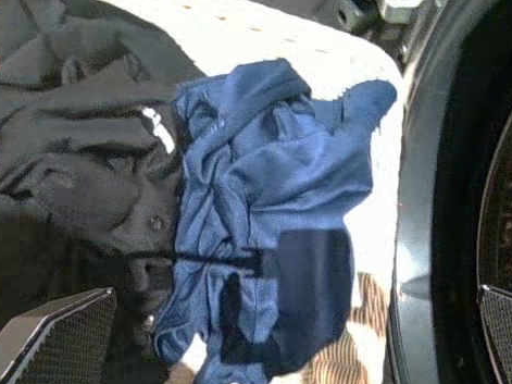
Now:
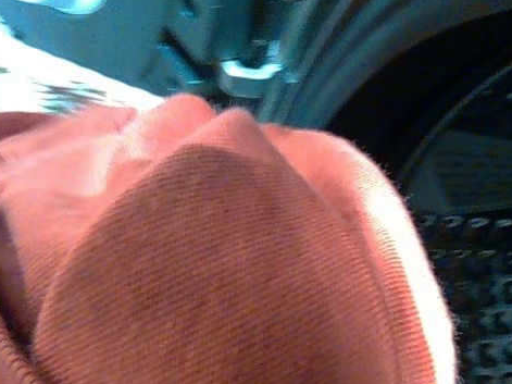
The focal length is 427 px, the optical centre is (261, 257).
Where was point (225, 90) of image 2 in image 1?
[384, 17]
